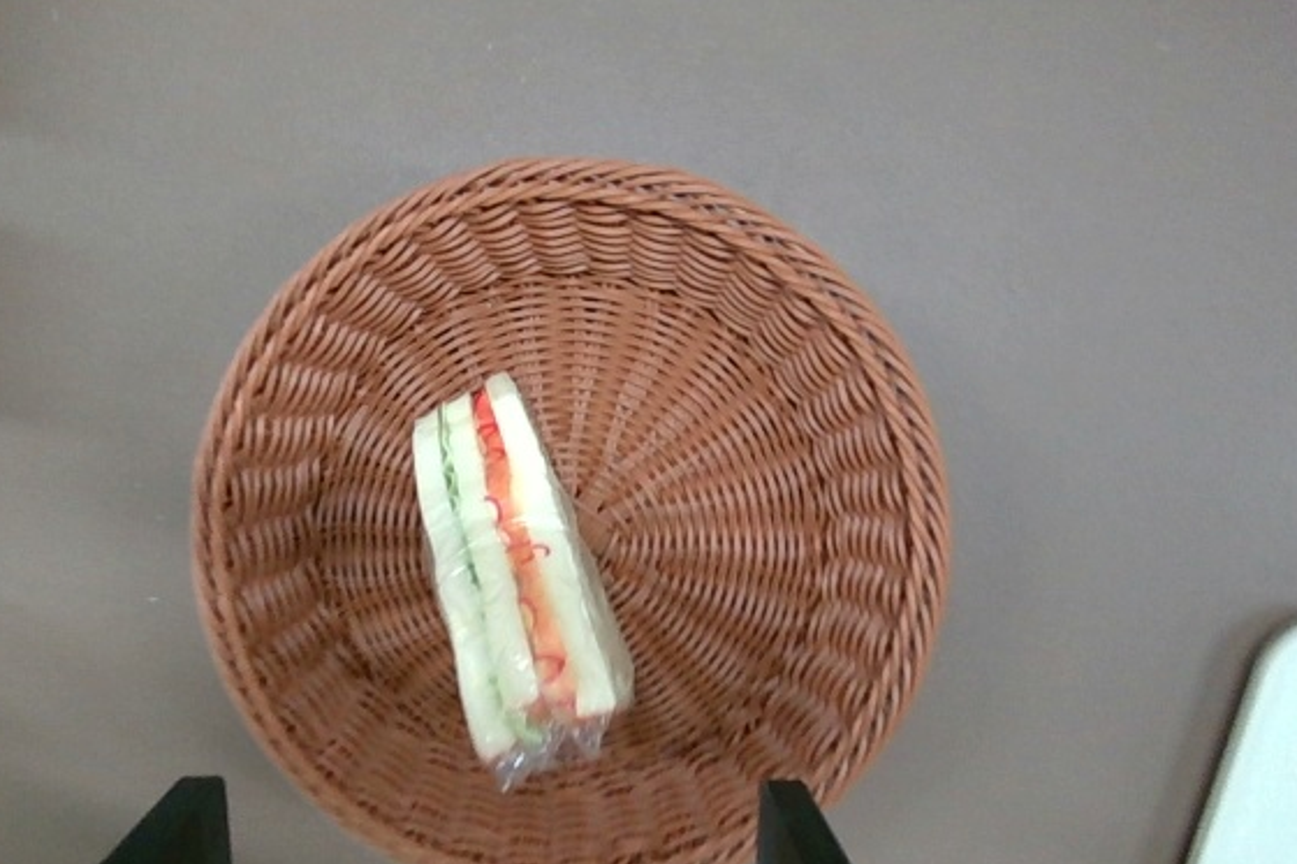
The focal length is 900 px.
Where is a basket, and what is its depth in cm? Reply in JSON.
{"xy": [793, 520], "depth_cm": 38.4}
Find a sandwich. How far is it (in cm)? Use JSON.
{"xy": [513, 580], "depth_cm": 30.1}
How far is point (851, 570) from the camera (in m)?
0.37
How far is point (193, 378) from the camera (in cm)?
39.6
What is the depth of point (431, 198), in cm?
32.8
